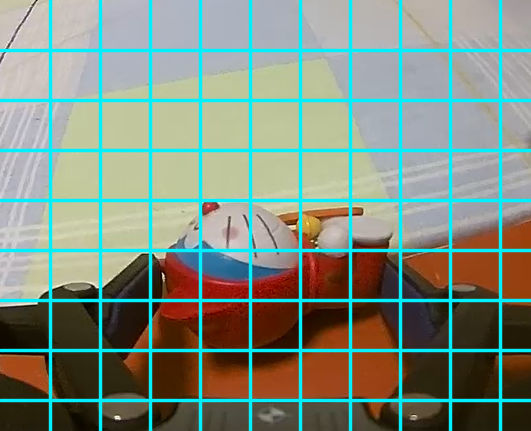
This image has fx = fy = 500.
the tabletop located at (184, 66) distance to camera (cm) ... 27.9
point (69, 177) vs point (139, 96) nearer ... point (69, 177)
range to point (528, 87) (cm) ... 24.3
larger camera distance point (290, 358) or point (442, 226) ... point (442, 226)
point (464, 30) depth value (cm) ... 28.9
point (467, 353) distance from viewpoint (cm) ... 7.7
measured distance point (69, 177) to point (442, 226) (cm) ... 16.5
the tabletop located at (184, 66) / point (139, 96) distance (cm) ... 3.6
